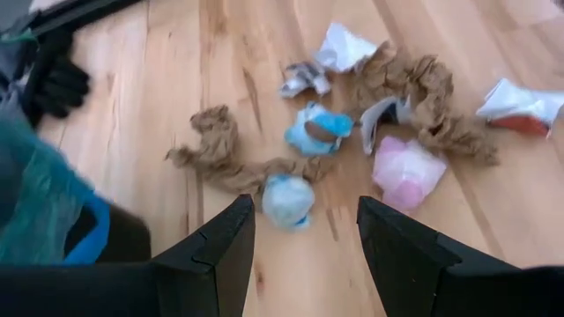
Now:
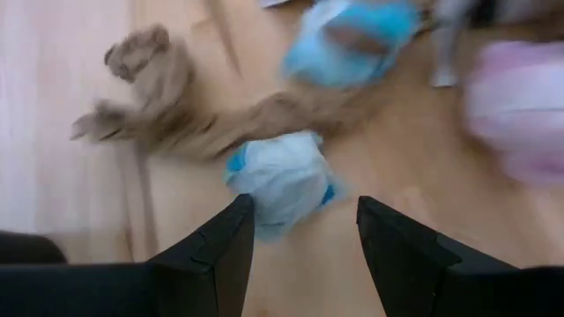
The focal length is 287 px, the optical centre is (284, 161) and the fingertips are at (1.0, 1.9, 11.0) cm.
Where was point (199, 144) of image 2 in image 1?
[232, 181]
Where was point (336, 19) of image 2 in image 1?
[310, 121]
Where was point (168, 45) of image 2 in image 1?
[226, 118]
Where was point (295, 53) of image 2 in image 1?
[290, 132]
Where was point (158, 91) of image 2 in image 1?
[216, 144]
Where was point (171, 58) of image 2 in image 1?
[228, 128]
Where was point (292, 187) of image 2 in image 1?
[293, 205]
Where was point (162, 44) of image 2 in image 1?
[223, 117]
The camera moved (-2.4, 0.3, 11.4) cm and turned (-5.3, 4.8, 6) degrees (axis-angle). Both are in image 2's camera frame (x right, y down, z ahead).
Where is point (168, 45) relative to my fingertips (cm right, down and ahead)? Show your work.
Match in image 1: (226, 118)
Lens distortion: small
Corrected for the turn = (226, 118) rotated by (5.3, -4.8, -6) degrees = (193, 97)
Shift in y = 97 − 45 = 52 px
Pixels from centre = 97 − 161 = -64 px
Depth = (focal length × move down − pixels from centre × move ahead) ÷ shift = (287 × 0.3 − (-64) × 11.4) ÷ 52 = (86.1 − (-729.6)) ÷ 52 = 815.7 ÷ 52 = 15.7 cm
Right of the camera = (x − centre x) × depth ÷ focal length = (168 − 284) × 15.7 ÷ 287 = -6.3 cm
Down from the camera = (y − centre y) × depth ÷ focal length = (45 − 161) × 15.7 ÷ 287 = -6.3 cm
Offset = (right, down, depth) − fingertips = (-6.3, -6.3, 15.7) − (1.0, 1.9, 11.0) = (-7.3, -8.2, 4.7) cm
Between the fingers? no
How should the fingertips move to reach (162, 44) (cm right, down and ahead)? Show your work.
Match in image 1: (223, 117)
Lens distortion: small
Corrected for the turn = (223, 117) rotated by (5.3, -4.8, -6) degrees = (190, 96)
Shift in y = 96 − 44 = 52 px
Pixels from centre = 96 − 161 = -65 px
Depth = (focal length × move down − pixels from centre × move ahead) ÷ shift = (287 × 0.3 − (-65) × 11.4) ÷ 52 = (86.1 − (-741)) ÷ 52 = 827.1 ÷ 52 = 15.9 cm
Right of the camera = (x − centre x) × depth ÷ focal length = (162 − 284) × 15.9 ÷ 287 = -6.8 cm
Down from the camera = (y − centre y) × depth ÷ focal length = (44 − 161) × 15.9 ÷ 287 = -6.5 cm
Offset = (right, down, depth) − fingertips = (-6.8, -6.5, 15.9) − (1.0, 1.9, 11.0) = (-7.8, -8.4, 4.9) cm
Between the fingers? no
